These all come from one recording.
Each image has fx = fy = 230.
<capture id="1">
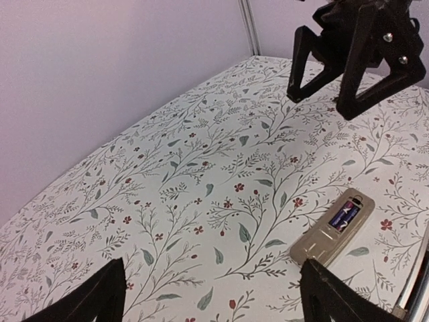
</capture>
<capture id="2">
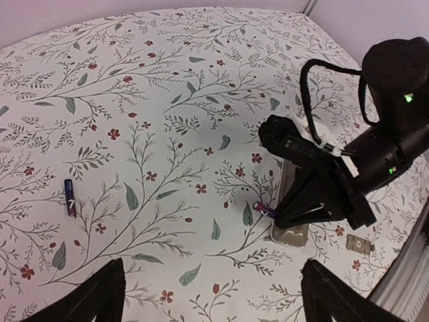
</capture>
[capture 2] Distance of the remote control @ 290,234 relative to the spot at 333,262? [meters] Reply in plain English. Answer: They're about 0.090 metres apart.
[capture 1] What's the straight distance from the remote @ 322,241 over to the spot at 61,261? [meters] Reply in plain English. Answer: Just about 0.421 metres.
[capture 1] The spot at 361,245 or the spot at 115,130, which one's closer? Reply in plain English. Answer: Should be the spot at 361,245.
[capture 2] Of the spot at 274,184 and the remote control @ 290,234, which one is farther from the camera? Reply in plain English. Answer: I'd go with the spot at 274,184.
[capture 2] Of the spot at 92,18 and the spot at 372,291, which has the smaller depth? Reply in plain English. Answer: The spot at 372,291 is closer to the camera.
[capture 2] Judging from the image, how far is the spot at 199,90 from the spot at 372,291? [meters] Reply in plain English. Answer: Best guess: 0.431 metres.
